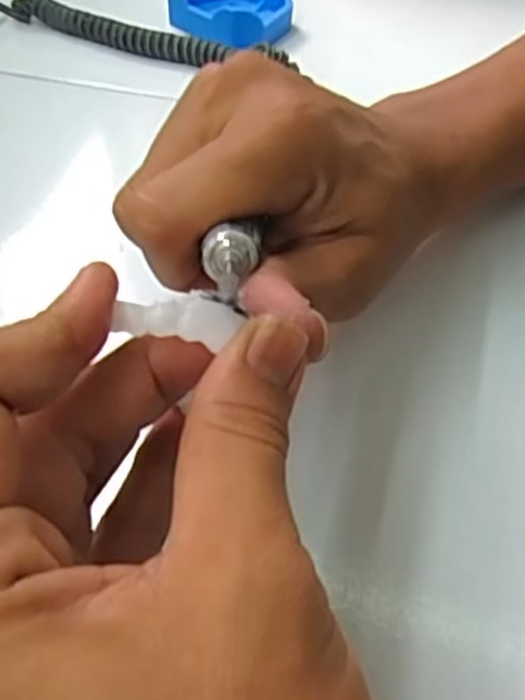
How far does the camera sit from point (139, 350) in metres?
0.178

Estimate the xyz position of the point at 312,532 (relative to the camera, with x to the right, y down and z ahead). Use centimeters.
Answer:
(1.5, 5.7, 24.0)

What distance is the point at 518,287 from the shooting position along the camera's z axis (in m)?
0.317

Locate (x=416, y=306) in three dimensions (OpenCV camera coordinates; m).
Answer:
(0.061, -0.018, 0.304)

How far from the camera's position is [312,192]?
0.731 feet

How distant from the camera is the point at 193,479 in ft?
0.496

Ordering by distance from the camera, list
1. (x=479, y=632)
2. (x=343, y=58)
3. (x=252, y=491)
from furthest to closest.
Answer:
(x=343, y=58) → (x=479, y=632) → (x=252, y=491)

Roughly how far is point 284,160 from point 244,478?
9.8 cm

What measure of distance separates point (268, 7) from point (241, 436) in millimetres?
400

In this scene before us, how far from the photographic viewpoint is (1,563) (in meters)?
0.130

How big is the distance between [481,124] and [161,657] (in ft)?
0.766

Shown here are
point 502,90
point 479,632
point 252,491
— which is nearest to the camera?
point 252,491

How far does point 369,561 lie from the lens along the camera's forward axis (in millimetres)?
236

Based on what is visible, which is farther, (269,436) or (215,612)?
(269,436)

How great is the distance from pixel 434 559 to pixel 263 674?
0.409 ft

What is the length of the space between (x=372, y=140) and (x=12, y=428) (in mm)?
147

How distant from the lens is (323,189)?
0.221 m

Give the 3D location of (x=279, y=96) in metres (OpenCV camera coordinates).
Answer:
(0.005, -0.073, 0.215)

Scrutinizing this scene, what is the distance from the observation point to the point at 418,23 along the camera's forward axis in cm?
56.8

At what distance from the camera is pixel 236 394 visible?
16.3 cm

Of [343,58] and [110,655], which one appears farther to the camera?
[343,58]

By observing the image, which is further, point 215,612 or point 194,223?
point 194,223
